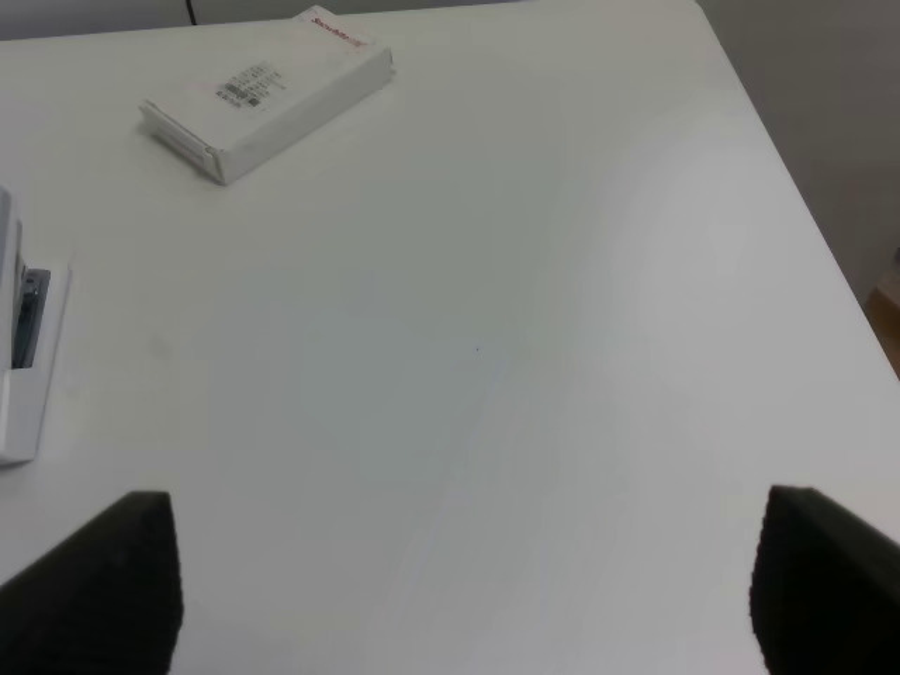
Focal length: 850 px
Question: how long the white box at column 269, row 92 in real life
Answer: 0.148 m.

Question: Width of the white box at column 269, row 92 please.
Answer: 0.070 m.

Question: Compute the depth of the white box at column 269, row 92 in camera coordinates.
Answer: 0.548 m.

